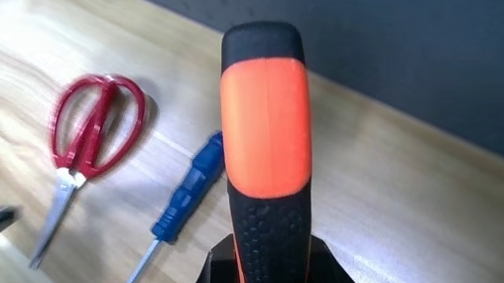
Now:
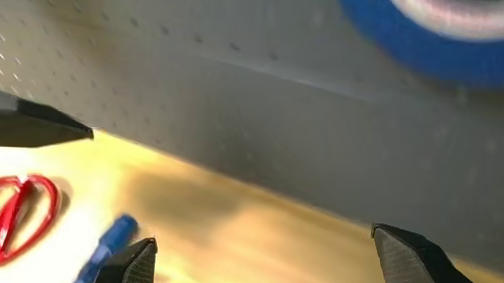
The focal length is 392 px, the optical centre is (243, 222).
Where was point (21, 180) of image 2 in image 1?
[106, 81]
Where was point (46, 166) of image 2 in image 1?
[131, 64]
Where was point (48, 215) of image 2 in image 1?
[136, 126]
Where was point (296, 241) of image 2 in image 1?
[429, 180]
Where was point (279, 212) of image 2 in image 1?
[410, 140]
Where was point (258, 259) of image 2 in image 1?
[378, 199]
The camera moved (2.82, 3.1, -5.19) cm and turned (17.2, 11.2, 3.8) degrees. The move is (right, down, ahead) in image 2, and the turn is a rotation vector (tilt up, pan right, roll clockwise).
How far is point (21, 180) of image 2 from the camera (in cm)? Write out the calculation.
Match in image 1: (106, 81)
Lens distortion: small
Corrected for the turn = (106, 81) rotated by (-17.2, -11.2, -3.8) degrees = (18, 210)
Parallax in y = 210 - 180 = 30 px
Pixels from centre = 210 - 222 = -12 px
Depth = (focal length × move down - pixels from centre × move ahead) / parallax = (392 × 3.1 - (-12) × (-5.19)) / 30 = (1215.2 - 62.28) / 30 = 1152.92 / 30 = 38.4 cm
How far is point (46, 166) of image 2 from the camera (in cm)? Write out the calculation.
Match in image 1: (131, 64)
Lens distortion: small
Corrected for the turn = (131, 64) rotated by (-17.2, -11.2, -3.8) degrees = (46, 193)
Parallax in y = 193 - 166 = 27 px
Pixels from centre = 193 - 222 = -29 px
Depth = (focal length × move down - pixels from centre × move ahead) / parallax = (392 × 3.1 - (-29) × (-5.19)) / 27 = (1215.2 - 150.51) / 27 = 1064.69 / 27 = 39.4 cm
